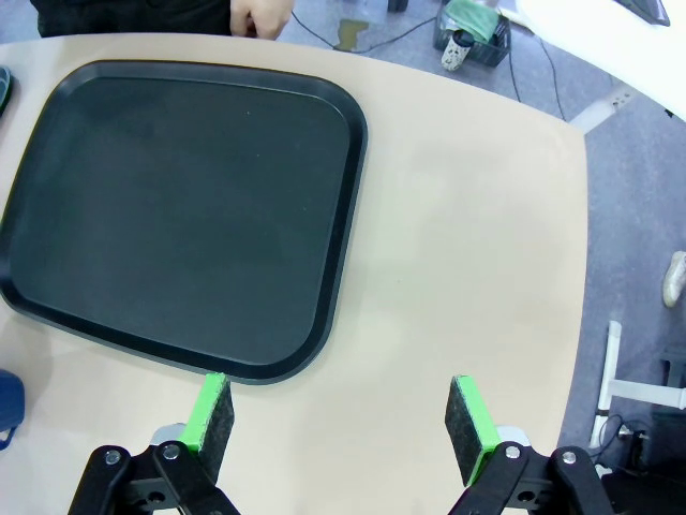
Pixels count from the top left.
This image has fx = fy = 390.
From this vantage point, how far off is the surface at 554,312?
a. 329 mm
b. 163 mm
a. 329 mm
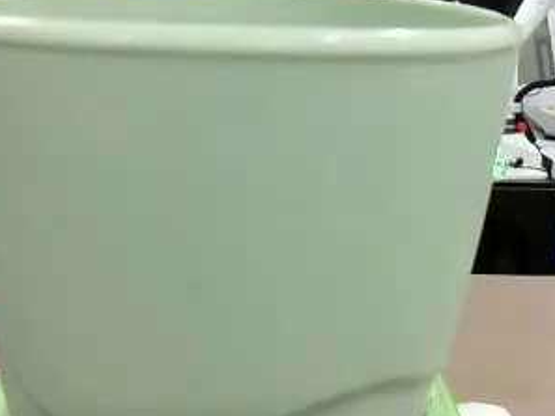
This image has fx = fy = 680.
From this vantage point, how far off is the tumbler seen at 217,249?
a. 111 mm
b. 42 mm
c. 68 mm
c. 68 mm
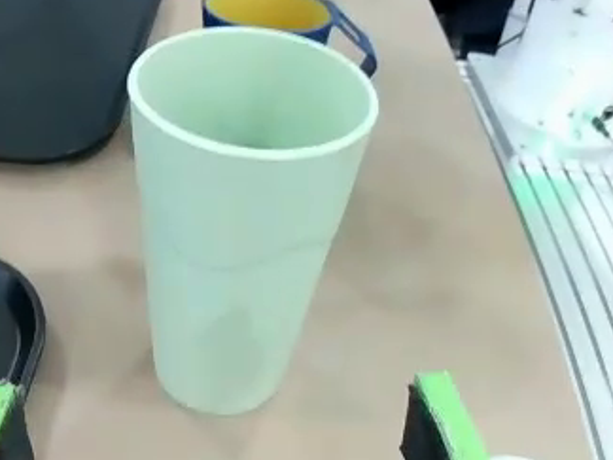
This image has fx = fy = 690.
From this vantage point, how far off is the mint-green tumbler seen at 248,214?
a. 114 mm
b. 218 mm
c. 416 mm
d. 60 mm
b. 218 mm
